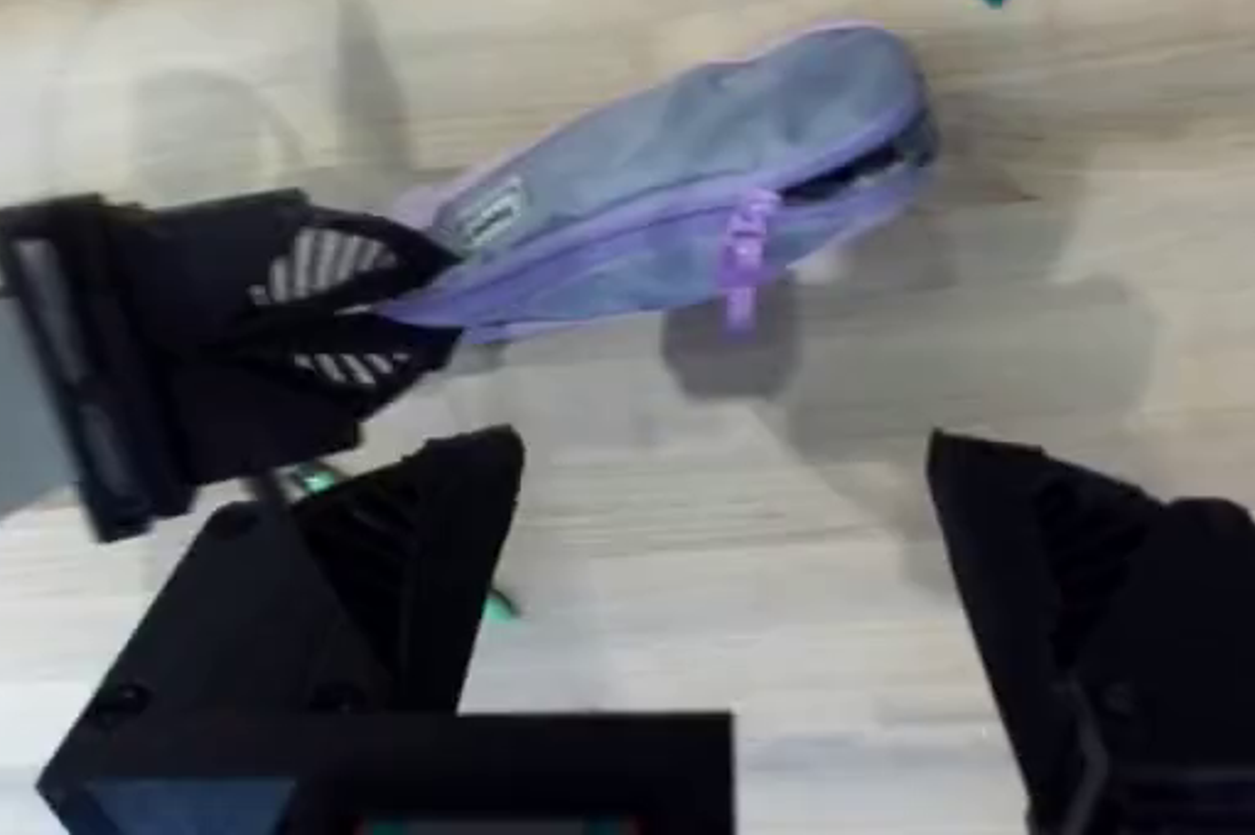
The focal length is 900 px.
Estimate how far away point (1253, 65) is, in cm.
33.4
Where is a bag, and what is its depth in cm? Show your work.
Pixel: (659, 160)
Opposite edges: (419, 323), (927, 110)
Apparent span = sqrt((927 - 419)**2 + (323 - 110)**2) = 551 px
True span ~ 18.4 cm
Depth = focal length * true span / apparent span = 900 * 18.4 / 551 = 30.1 cm
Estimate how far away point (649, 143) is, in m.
0.29
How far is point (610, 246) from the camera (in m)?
0.30
